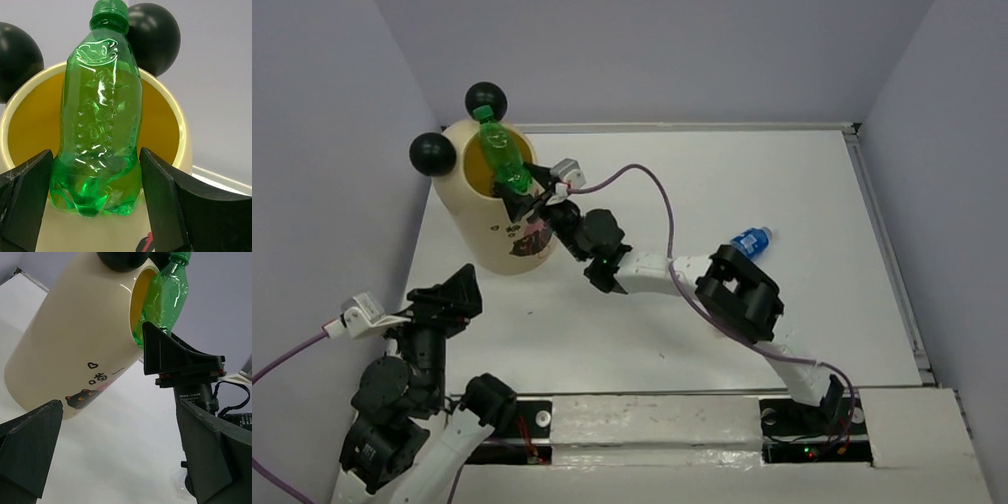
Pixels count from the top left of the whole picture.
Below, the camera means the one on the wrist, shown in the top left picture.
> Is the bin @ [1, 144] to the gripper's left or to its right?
Left.
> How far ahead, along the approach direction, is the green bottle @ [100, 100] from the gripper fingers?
0.5 inches.
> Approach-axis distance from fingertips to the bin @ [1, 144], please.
0.3 inches.
